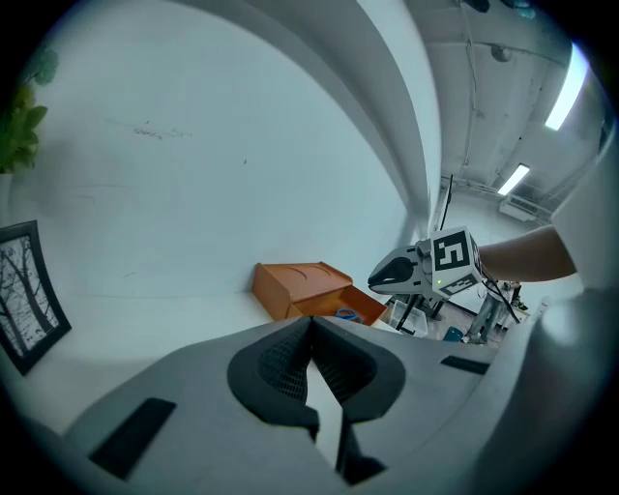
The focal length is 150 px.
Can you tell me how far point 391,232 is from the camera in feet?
4.150

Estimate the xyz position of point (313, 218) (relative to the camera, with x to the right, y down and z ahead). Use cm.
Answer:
(0.9, -10.1, 51.8)

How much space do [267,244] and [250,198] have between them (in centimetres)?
14.0

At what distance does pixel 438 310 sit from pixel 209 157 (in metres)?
4.308

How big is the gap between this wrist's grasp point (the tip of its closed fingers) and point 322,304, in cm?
34.8

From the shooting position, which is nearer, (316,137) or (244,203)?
(244,203)

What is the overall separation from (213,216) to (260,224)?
125mm

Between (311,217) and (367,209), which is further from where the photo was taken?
(367,209)

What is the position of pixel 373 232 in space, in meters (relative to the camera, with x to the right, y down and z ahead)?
(0.431, -0.100, 0.959)

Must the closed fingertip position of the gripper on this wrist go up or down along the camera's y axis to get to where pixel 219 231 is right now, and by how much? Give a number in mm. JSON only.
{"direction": "up", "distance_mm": 90}

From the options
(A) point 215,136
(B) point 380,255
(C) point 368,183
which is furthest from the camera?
(B) point 380,255

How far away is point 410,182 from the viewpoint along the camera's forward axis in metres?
1.155

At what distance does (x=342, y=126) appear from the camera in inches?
17.55

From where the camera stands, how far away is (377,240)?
106.7cm

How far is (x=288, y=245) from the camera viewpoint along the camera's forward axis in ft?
1.563

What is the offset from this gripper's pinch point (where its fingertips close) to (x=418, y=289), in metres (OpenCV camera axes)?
(0.172, 0.019, 0.100)

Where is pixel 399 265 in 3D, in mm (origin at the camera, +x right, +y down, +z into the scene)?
(179, 37, 268)

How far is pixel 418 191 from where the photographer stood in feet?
4.186

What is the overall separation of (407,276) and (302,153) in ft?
1.394

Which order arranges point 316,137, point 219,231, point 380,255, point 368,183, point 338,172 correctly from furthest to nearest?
point 380,255 → point 368,183 → point 338,172 → point 316,137 → point 219,231

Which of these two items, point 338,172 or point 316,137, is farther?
point 338,172

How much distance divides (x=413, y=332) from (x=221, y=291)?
2136mm

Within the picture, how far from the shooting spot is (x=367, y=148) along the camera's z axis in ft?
1.949

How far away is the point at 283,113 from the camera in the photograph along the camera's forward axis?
296mm

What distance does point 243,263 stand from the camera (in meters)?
0.386

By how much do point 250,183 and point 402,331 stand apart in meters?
2.192

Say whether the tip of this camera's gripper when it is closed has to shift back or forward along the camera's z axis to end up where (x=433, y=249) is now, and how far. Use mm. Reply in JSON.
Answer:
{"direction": "forward", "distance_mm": 84}
